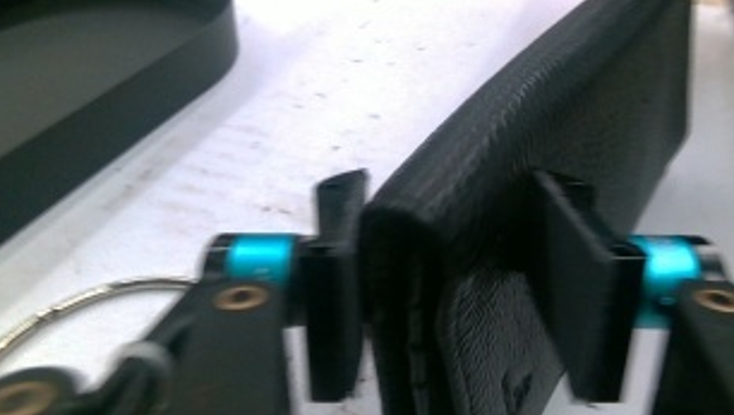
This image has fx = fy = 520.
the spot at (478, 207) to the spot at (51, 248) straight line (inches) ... 7
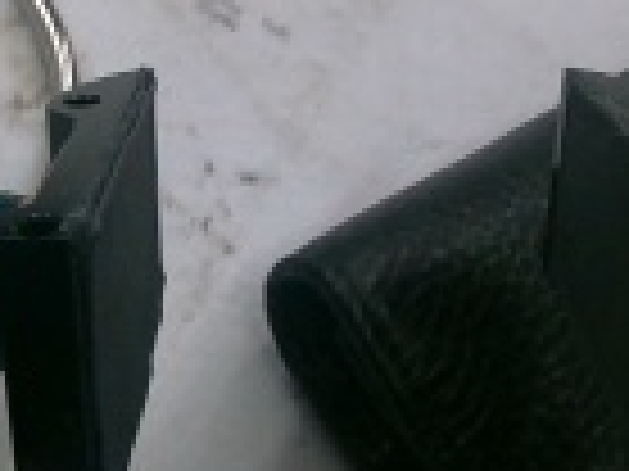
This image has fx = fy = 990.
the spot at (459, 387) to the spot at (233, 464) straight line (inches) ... 1
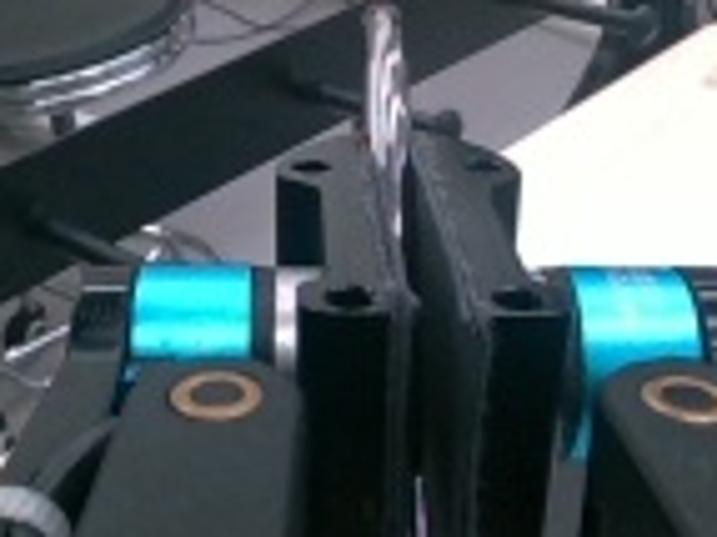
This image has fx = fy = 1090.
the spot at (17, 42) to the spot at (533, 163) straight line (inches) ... 26
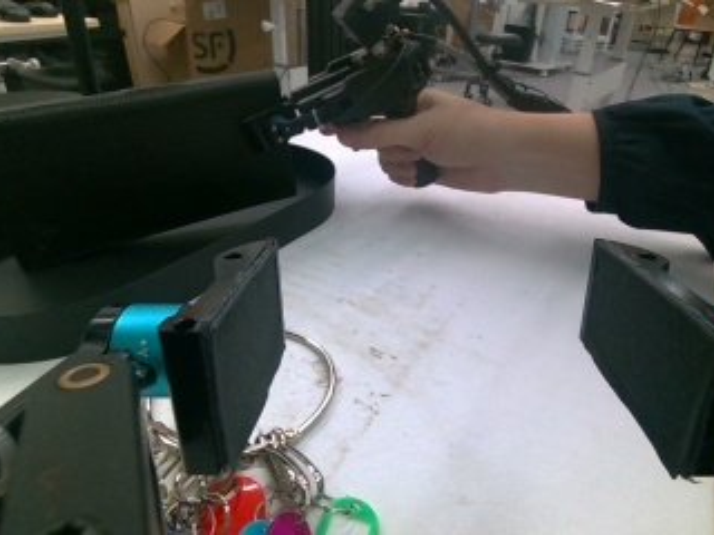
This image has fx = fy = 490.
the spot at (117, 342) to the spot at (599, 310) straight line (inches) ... 4
